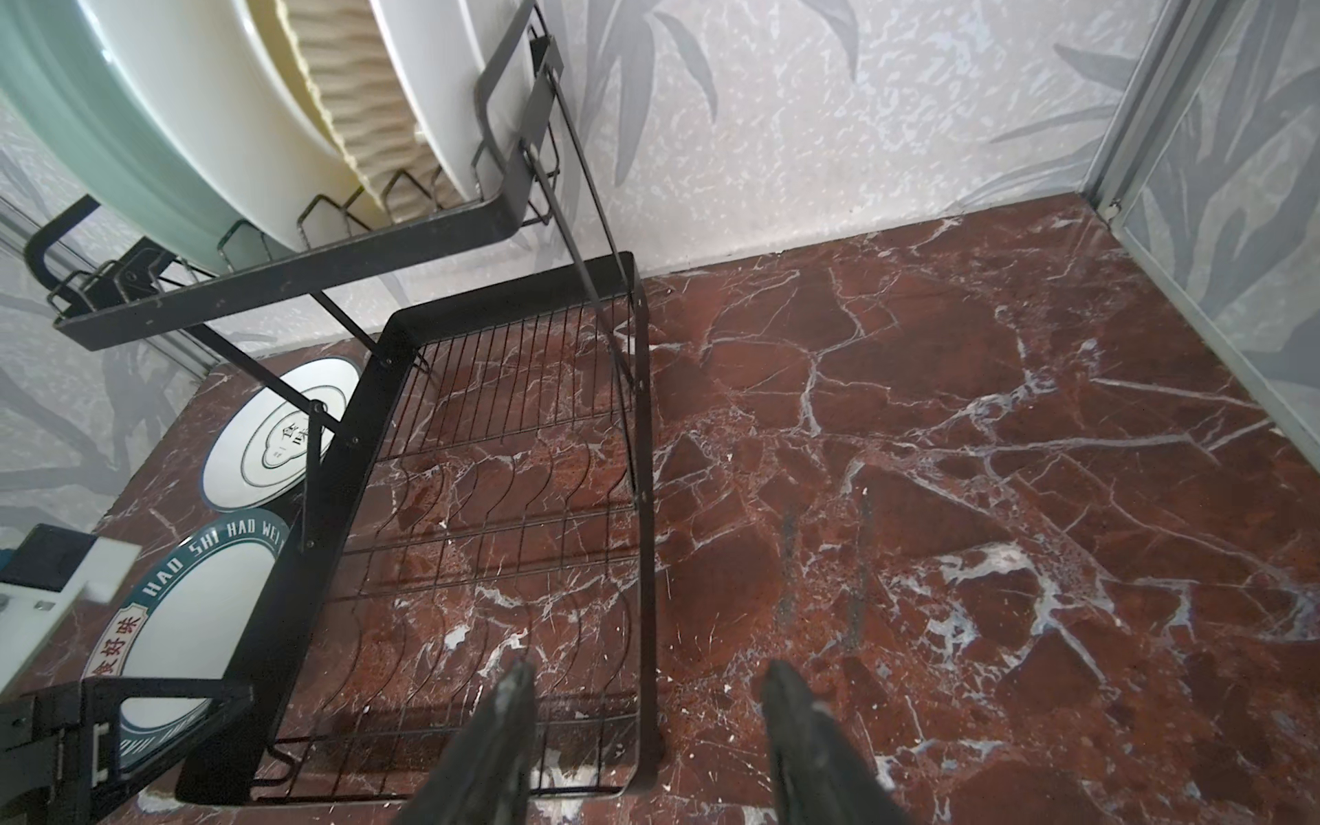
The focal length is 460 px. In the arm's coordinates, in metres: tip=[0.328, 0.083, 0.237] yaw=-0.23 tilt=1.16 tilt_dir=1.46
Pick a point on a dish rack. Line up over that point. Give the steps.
Dish rack: pixel (474, 534)
Going straight down, the gripper lands at: (757, 771)
Gap right in the image: about -0.221 m
Gap up in the image: about 0.161 m
Image right, in the arm's axes = (cos(yaw), sin(yaw)) = (cos(-0.23), sin(-0.23)) = (0.974, -0.228)
Image up, in the arm's axes = (-sin(yaw), cos(yaw)) = (0.228, 0.974)
Move = gap right * image right + gap up * image up = -0.221 * (0.974, -0.228) + 0.161 * (0.228, 0.974) = (-0.179, 0.207) m
Target = tip + move = (0.328, 0.083) + (-0.179, 0.207) = (0.149, 0.290) m
Distance to move = sqrt((-0.179)^2 + 0.207^2) = 0.274 m
Lined up already (within 0.02 m)? 0.274 >= 0.02, so no
